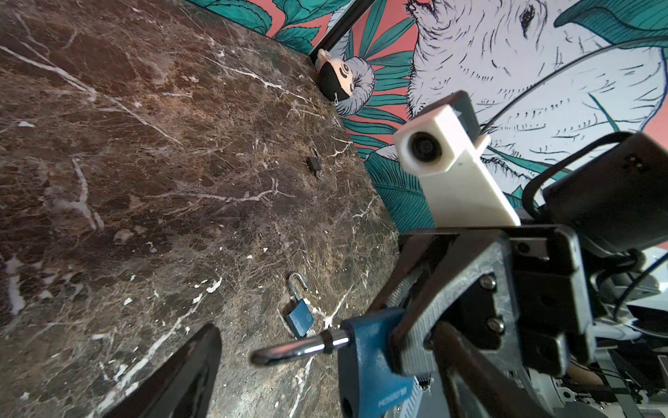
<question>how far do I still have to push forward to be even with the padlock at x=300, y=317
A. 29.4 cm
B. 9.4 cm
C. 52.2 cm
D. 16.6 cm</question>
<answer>D. 16.6 cm</answer>
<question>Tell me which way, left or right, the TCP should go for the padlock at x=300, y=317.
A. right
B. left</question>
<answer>B. left</answer>
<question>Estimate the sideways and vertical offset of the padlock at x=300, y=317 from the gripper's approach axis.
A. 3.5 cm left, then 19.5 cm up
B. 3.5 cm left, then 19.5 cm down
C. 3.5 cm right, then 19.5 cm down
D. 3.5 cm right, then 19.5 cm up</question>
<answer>B. 3.5 cm left, then 19.5 cm down</answer>
